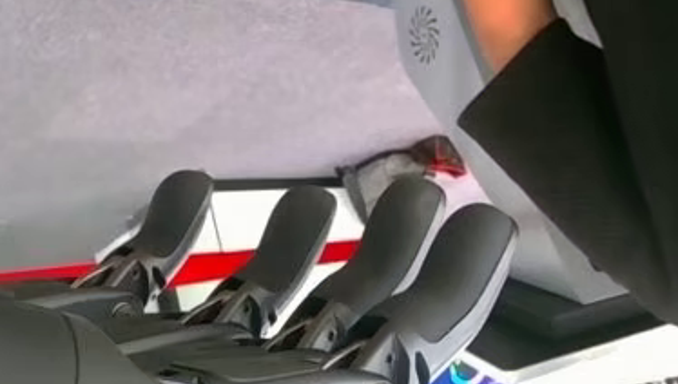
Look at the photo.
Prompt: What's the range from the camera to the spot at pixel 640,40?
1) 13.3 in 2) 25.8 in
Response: 2) 25.8 in

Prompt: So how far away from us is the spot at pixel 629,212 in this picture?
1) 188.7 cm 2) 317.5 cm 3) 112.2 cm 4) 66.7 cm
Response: 4) 66.7 cm

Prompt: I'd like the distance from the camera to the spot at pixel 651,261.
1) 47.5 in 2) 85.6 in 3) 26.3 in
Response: 3) 26.3 in

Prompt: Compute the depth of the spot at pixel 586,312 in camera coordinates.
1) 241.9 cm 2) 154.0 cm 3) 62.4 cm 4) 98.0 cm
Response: 4) 98.0 cm

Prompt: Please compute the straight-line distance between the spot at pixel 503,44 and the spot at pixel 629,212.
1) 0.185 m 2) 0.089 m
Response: 1) 0.185 m

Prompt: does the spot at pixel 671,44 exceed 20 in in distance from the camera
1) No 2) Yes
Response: 2) Yes

